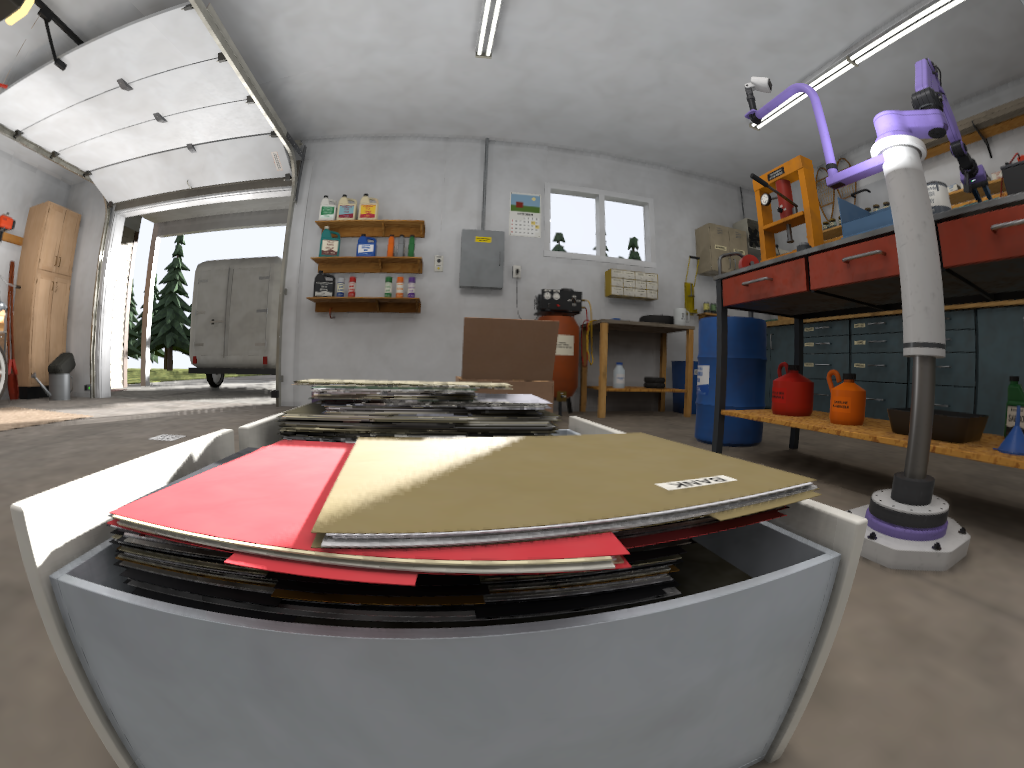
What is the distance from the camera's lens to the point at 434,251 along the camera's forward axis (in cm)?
364.4

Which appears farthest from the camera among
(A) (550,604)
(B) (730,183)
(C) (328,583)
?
(B) (730,183)

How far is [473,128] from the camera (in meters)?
3.445

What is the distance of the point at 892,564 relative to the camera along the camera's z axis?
58.1cm

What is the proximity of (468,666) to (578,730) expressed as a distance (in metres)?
0.100

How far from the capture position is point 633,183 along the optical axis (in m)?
3.921

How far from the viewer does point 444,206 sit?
11.933 ft

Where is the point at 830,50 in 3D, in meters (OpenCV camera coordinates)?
(2.122, -2.222, 1.642)

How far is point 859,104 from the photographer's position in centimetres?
206.0

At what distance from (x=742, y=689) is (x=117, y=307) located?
294.14 inches

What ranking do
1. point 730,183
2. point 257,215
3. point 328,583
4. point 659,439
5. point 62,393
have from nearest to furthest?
point 328,583 → point 659,439 → point 62,393 → point 730,183 → point 257,215

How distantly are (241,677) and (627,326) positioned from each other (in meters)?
3.634

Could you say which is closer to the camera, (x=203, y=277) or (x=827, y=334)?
(x=827, y=334)

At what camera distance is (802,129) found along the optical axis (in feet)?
8.813

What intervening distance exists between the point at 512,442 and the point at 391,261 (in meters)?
3.404

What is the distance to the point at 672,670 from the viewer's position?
222 mm

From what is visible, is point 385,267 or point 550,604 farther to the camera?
point 385,267

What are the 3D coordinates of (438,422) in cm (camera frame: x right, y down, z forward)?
(-10.4, 5.5, 59.9)

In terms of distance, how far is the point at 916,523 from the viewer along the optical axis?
23.45 inches

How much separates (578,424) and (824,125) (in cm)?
114.1

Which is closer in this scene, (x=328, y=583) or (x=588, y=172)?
(x=328, y=583)

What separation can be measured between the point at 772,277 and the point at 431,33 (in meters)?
2.541

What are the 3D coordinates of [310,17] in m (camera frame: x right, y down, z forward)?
(-1.273, -2.315, 1.774)
